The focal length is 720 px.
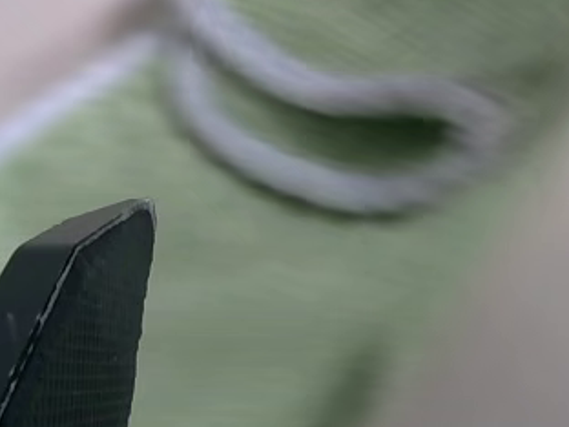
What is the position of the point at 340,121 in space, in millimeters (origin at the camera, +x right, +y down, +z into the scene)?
(15, -24, 188)

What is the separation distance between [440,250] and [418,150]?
3.0 centimetres

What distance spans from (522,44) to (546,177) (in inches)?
1.90

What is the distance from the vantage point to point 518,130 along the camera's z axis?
0.184m

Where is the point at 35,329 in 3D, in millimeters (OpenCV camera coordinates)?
(-23, 10, 67)

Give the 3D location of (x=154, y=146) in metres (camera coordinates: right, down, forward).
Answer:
(-0.033, -0.017, 0.185)

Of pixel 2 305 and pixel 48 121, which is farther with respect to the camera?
pixel 48 121

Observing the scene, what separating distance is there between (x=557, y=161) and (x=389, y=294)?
5.9 cm

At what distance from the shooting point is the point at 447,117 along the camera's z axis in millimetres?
187

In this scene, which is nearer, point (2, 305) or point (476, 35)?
point (2, 305)

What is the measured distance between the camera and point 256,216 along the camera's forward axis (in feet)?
0.559

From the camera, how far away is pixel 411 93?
19.2cm

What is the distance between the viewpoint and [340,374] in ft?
0.473

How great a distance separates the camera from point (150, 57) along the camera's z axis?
0.205m

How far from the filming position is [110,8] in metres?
0.224

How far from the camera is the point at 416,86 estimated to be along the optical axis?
193 millimetres

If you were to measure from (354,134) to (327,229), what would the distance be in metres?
0.031

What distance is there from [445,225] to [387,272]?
0.019 metres

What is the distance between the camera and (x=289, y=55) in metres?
0.199

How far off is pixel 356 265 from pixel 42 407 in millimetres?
102

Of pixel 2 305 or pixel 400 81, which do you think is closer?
pixel 2 305
